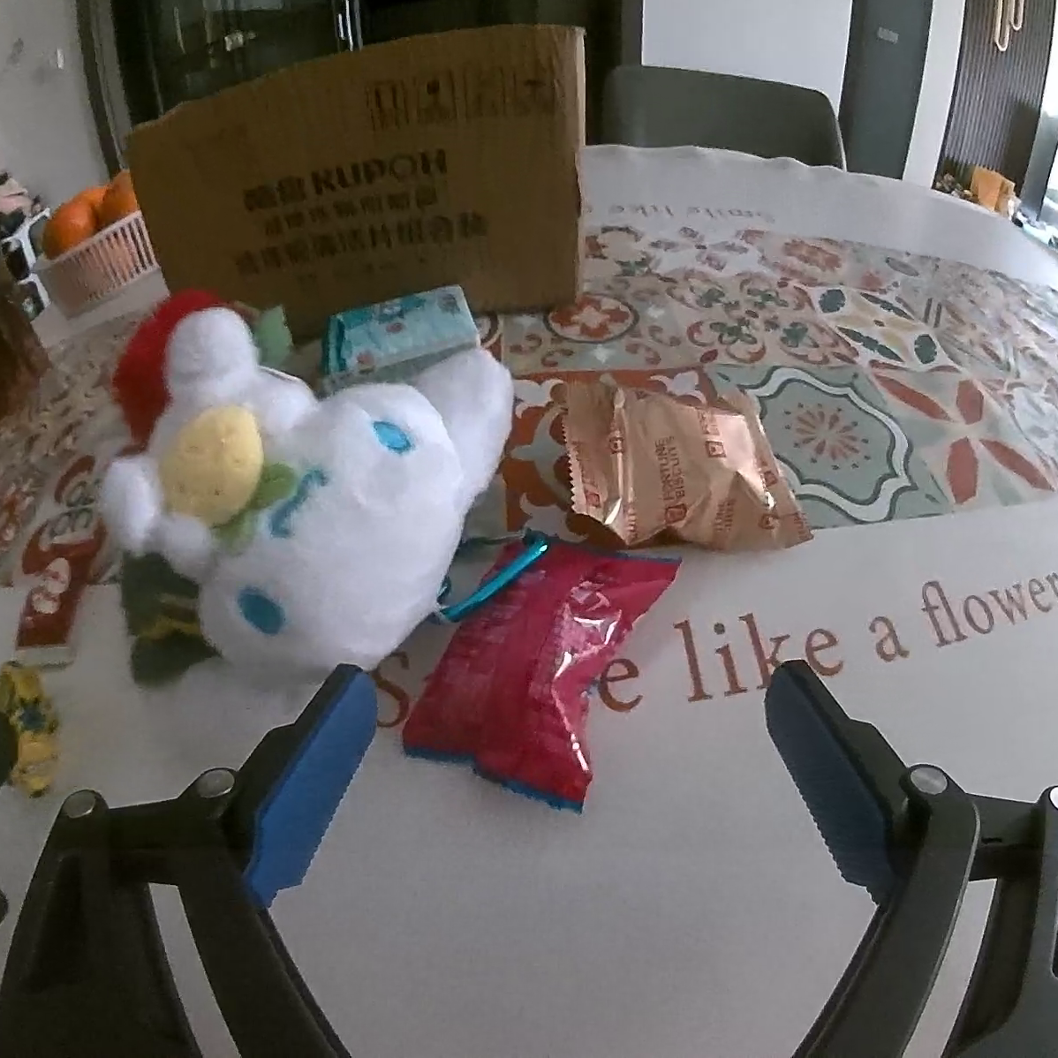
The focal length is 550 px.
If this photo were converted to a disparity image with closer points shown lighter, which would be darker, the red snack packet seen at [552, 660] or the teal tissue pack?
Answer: The teal tissue pack.
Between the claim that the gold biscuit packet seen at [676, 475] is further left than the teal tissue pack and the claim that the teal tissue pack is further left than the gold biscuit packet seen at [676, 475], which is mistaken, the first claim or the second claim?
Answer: The first claim.
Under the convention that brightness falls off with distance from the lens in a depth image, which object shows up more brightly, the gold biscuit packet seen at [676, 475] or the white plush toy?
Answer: The white plush toy.
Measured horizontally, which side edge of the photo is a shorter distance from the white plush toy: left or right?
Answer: Left.
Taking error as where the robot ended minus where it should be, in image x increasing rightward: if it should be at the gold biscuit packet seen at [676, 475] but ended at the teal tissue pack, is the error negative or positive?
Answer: Negative.
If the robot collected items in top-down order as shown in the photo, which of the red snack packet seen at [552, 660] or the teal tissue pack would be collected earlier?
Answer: The teal tissue pack.
